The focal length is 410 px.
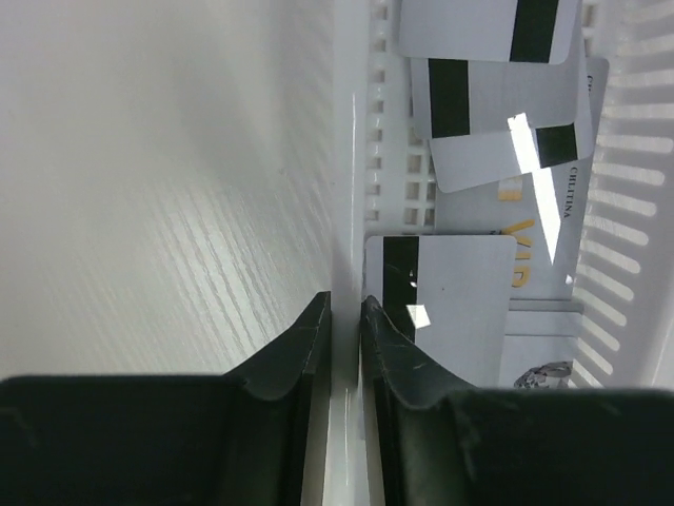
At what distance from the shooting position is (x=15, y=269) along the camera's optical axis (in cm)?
16.3

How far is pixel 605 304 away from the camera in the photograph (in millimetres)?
163

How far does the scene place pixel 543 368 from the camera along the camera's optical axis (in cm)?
17.2

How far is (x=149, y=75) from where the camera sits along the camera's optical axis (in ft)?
0.455

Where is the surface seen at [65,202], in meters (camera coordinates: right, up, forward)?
(-0.104, 0.019, 0.154)

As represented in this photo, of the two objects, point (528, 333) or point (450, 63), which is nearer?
point (450, 63)

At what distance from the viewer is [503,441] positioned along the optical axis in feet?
0.101

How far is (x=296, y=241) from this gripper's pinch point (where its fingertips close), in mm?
30

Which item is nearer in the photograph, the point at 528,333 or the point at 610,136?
the point at 610,136

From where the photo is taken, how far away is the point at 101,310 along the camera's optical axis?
0.168 m

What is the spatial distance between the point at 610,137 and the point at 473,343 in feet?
0.298

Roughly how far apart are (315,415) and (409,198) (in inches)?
3.61

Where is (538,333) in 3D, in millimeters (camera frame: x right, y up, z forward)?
(80, -33, 167)

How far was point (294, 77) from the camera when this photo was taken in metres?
0.137

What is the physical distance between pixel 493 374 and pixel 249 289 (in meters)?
0.106

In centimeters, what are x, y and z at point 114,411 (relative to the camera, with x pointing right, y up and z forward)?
(-1.8, -1.3, 3.2)

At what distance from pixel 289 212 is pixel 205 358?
75mm

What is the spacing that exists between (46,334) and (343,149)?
0.147 meters

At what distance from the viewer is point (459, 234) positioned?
155 millimetres

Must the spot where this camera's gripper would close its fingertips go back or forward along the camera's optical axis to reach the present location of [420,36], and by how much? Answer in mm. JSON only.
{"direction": "back", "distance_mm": 20}

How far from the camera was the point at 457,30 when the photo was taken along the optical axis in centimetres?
12.8

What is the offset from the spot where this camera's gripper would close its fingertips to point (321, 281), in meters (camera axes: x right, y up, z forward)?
(-0.009, 0.008, 0.011)

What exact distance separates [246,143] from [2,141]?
0.089 m

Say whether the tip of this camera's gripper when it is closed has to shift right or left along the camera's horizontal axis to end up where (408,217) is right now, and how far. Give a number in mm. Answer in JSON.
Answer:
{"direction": "right", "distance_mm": 24}
